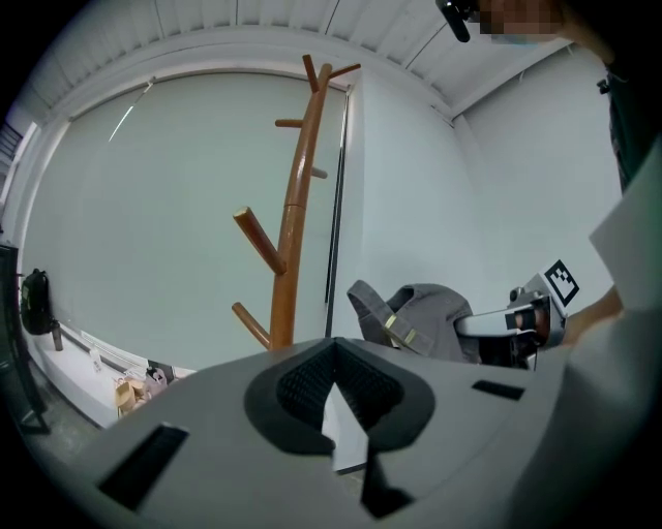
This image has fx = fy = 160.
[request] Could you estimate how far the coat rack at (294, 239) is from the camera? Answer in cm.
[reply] Somewhere near 19.0 cm.
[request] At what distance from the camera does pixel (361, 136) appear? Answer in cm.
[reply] 61.6 cm or so.
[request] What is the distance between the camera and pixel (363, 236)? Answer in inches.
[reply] 21.4 in or so.
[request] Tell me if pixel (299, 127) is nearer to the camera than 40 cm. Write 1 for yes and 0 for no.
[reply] 1
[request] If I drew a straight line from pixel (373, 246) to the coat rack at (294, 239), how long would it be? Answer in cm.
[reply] My estimate is 41.8 cm.
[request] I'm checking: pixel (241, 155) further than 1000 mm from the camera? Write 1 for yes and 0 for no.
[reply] 0
